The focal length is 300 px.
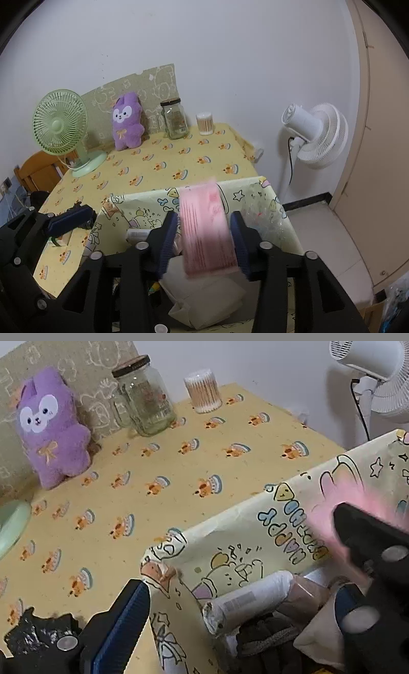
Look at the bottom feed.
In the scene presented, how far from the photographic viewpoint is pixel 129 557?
0.31 m

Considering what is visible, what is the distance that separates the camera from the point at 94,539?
0.36 meters

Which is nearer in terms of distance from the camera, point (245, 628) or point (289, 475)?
point (245, 628)

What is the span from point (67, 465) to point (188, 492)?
0.918ft

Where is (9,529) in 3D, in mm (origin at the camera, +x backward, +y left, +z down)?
(-441, 350, 38)

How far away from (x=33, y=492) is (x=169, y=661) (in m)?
0.57

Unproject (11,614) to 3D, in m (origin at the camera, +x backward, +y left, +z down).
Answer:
(-0.305, 0.254, 0.135)

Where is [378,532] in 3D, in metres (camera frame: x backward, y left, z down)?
(-0.085, -0.057, 0.008)

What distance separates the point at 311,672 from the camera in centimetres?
13.2

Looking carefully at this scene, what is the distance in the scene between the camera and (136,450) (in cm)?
50.2

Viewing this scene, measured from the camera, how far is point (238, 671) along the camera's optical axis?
0.16 metres

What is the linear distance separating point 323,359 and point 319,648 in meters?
0.73

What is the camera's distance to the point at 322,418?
755mm

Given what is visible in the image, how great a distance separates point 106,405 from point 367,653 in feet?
2.07

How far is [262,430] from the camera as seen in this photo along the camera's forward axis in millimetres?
415

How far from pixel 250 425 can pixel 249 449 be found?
0.226 feet

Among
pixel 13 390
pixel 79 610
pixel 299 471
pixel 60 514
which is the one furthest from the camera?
pixel 13 390

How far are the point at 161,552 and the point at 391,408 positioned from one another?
620 mm

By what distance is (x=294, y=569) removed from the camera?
193 mm

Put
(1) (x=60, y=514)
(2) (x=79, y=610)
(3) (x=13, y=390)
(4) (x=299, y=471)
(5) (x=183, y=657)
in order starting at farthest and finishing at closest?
(3) (x=13, y=390) → (1) (x=60, y=514) → (4) (x=299, y=471) → (2) (x=79, y=610) → (5) (x=183, y=657)

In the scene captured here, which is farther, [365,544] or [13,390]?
[13,390]

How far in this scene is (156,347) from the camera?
1.769 feet

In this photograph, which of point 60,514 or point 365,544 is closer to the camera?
point 365,544
